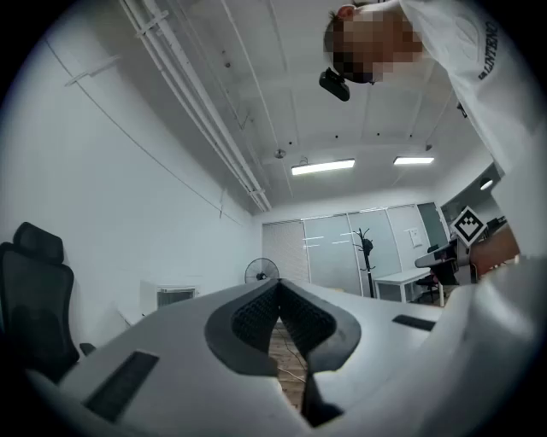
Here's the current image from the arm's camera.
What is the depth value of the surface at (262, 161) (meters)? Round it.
About 2.9 m
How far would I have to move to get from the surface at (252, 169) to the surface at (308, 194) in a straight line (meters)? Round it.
About 1.6 m
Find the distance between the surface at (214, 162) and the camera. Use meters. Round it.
About 2.2 m
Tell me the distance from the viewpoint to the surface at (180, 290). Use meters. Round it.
About 0.7 m
